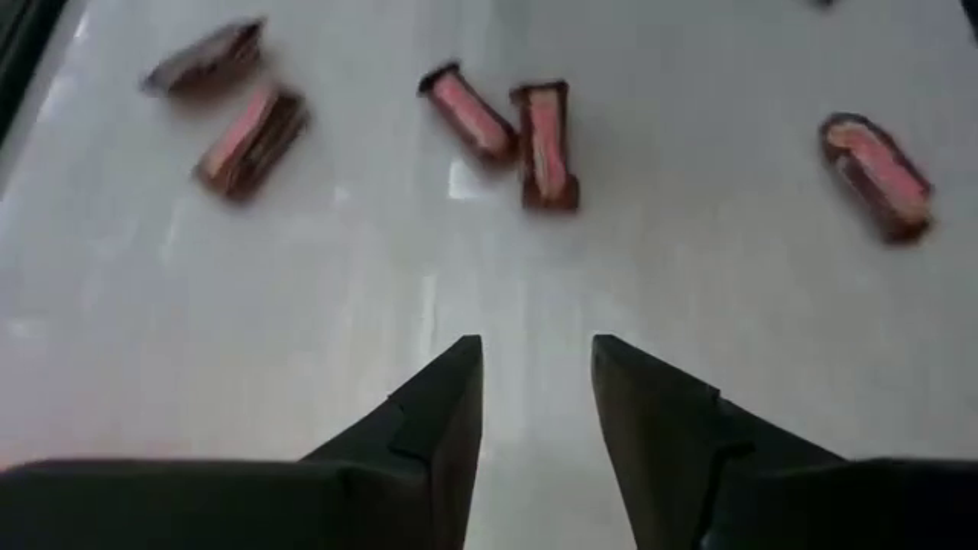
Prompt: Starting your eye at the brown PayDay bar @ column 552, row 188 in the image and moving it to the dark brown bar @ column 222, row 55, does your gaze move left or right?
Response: Left

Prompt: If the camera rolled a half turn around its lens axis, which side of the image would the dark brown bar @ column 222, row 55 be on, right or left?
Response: Right

